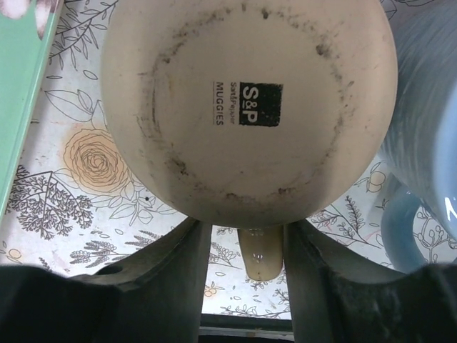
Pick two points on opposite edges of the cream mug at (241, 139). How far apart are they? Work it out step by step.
Real size ~ 7.9 cm
Opposite edges: (114, 139), (382, 139)
Apparent size = 382 - 114 = 268 px
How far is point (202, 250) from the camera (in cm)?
12.1
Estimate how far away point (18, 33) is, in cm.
14.7
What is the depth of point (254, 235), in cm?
12.4
